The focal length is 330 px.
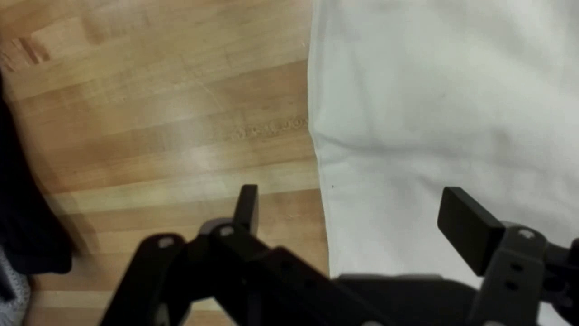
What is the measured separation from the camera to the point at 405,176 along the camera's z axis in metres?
0.257

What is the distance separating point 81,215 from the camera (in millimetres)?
362

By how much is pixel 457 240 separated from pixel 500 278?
6.2cm

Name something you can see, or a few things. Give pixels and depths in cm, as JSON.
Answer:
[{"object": "cloth", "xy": [407, 112], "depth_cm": 24.0}]

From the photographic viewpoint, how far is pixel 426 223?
26.5 centimetres

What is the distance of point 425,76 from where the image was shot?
0.229m

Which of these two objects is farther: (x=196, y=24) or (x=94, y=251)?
(x=94, y=251)

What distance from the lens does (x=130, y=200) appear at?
336 mm

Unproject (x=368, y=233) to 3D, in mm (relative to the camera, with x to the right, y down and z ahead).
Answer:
(66, 60, 281)

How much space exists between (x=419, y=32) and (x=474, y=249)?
0.150m

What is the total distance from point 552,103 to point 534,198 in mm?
68

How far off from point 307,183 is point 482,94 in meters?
0.143

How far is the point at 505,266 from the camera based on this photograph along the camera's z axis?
0.090 meters

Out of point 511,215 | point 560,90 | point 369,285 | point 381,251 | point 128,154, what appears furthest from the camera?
point 128,154

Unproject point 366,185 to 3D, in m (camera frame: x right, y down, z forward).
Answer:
(0.061, 0.018, 0.267)

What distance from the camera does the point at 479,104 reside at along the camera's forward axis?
226 mm

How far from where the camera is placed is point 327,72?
0.244 metres

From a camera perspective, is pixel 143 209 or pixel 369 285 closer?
pixel 369 285
